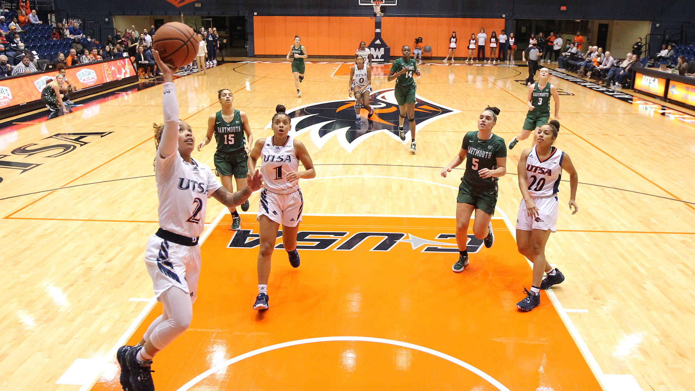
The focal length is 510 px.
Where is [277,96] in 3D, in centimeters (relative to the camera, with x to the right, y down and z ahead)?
(-242, -343, 1780)

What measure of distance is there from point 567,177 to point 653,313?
4.80 meters

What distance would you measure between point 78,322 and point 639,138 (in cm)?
1260

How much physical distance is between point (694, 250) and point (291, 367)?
5439 mm

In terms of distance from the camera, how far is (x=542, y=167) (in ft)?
16.7

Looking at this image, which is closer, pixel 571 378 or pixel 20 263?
pixel 571 378

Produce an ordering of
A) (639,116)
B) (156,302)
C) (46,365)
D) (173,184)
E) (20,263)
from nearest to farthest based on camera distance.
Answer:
(173,184) → (46,365) → (156,302) → (20,263) → (639,116)

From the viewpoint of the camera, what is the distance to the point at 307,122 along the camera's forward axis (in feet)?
45.1

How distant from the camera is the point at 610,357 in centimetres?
443

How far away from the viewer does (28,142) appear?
1170cm

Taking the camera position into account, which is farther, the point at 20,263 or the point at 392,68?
the point at 392,68

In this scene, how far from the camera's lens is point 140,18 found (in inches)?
1335

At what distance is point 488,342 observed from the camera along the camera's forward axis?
458 cm

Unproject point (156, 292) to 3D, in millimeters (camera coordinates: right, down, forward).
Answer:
(-1346, 681, 3619)

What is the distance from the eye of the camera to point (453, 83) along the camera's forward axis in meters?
21.7

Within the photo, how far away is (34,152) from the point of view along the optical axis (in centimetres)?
1091

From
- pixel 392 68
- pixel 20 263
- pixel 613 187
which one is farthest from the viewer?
pixel 392 68

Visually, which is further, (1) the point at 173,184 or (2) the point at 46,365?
(2) the point at 46,365

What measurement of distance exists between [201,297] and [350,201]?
339 centimetres

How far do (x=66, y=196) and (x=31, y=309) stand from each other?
12.2 feet

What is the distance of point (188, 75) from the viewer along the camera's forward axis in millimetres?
23422

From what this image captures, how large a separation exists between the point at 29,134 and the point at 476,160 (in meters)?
11.3

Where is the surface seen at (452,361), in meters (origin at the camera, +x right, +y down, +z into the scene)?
(0.88, 1.39, 4.31)
